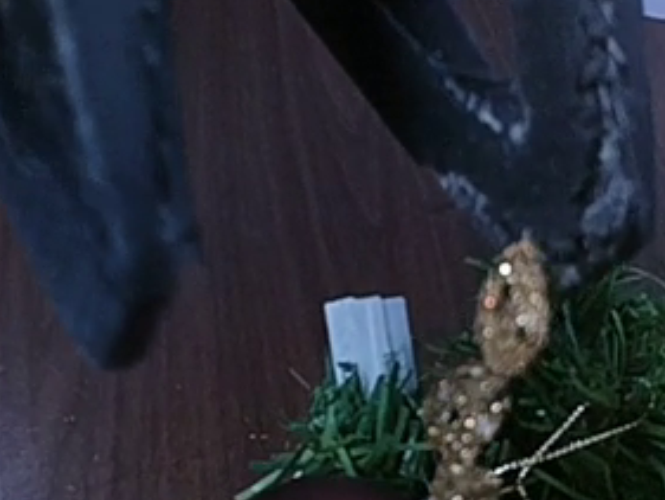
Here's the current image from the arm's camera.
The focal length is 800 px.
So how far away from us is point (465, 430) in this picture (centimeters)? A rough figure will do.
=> 8 cm
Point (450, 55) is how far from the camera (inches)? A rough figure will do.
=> 3 in
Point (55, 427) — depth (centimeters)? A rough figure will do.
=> 37 cm
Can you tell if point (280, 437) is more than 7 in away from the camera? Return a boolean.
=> True
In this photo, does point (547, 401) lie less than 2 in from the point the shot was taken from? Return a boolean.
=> False
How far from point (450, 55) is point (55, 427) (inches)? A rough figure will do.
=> 13 in
